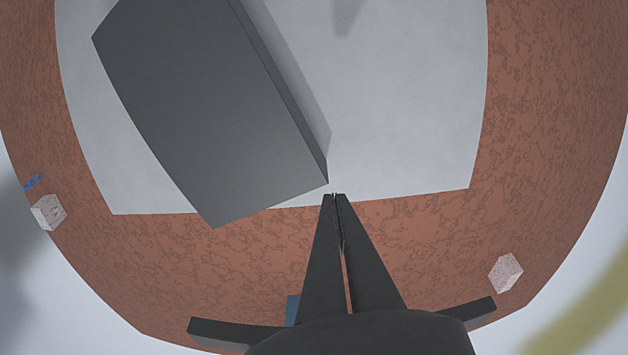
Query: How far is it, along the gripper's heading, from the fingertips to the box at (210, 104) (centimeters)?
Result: Something like 7.5 centimeters.
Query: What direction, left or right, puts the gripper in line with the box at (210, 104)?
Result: Left, I think.
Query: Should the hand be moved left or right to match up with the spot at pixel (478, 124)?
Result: Right, as far as I can tell.
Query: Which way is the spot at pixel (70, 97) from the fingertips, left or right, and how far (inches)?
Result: Should be 14.1 inches left.
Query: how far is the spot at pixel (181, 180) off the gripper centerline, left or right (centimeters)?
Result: It's 13.5 centimeters left.
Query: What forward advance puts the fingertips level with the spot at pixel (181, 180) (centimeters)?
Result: Around 7.7 centimeters to go.
